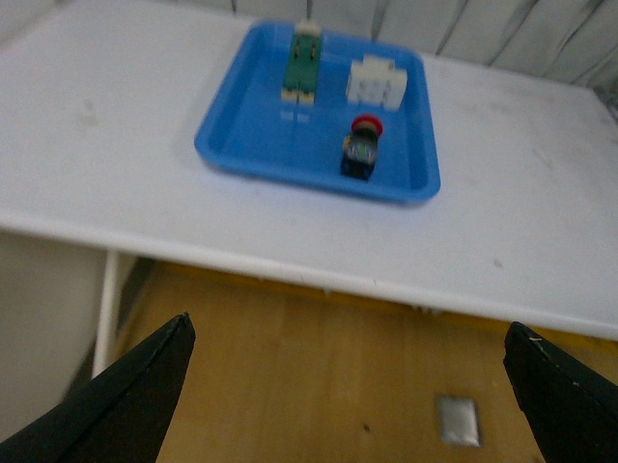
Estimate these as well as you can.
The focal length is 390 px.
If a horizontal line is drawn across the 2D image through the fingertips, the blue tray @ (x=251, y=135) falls above it.
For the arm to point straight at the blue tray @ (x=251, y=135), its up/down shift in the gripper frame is 5.4 centimeters down.
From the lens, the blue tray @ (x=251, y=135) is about 45.6 centimeters away.
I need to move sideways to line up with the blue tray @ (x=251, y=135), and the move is 7.6 centimeters left.
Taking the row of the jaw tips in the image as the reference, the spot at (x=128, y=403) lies below it.
